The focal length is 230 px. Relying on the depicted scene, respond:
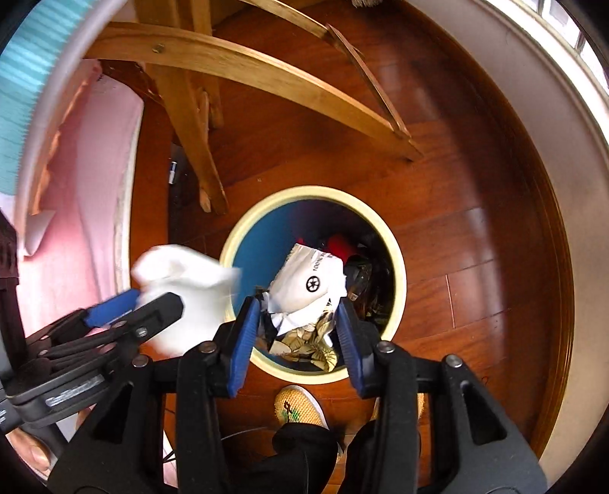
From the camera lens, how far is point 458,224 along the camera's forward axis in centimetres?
42.3

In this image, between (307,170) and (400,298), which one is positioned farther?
(307,170)

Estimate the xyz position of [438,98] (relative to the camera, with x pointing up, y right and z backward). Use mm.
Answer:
(371, 370, -451)

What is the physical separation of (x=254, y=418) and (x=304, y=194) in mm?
641

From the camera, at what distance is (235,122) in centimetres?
66.0

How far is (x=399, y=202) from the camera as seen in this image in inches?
18.57

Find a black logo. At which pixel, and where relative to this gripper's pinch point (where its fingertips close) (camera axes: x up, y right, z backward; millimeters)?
[311, 281], offset (15, 6, 10)

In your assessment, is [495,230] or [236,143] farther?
[236,143]

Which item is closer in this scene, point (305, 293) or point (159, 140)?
point (305, 293)

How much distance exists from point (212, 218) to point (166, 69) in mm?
499

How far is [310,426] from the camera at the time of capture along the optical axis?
0.393 metres

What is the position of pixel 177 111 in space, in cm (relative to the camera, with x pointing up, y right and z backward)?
(15.9, -15.0, -23.3)

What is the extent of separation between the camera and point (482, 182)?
0.401m

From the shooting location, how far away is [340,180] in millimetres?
521

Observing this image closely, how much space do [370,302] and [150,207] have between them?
502 mm

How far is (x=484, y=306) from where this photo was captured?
38.2 centimetres

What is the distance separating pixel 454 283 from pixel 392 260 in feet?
0.983

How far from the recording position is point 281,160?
1.906ft
